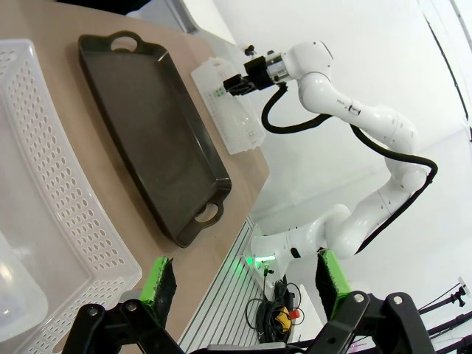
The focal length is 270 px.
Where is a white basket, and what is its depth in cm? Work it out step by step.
Pixel: (241, 130)
Endpoints: (207, 60), (250, 148)
Size in pixels = √((250 − 207)² + (148 − 60)²) = 98 px
Real size ≈ 27.6 cm
Distance from the camera = focal length × real size / size in pixels = 270 × 27.6 / 98 = 76.0 cm
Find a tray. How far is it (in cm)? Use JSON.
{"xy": [161, 138], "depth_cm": 50.1}
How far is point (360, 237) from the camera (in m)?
0.817
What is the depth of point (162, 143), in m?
0.498
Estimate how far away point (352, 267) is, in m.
1.706
